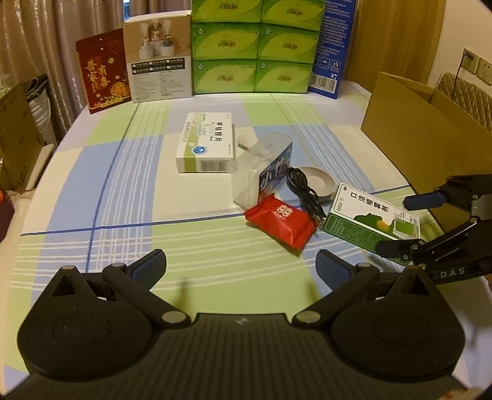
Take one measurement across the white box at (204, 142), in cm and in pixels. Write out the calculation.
True size ≈ 6.9 cm
Edges: (179, 142), (233, 142)
Size in the image = 233 − 179 = 54 px
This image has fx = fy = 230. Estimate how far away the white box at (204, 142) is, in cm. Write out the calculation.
Depth = focal length × true size ÷ size in the image = 230 × 6.9 ÷ 54 = 29.4 cm
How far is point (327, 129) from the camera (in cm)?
37.7
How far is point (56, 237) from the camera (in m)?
0.196
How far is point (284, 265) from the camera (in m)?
0.203
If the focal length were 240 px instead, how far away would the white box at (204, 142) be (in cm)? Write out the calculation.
Depth = focal length × true size ÷ size in the image = 240 × 6.9 ÷ 54 = 30.7 cm
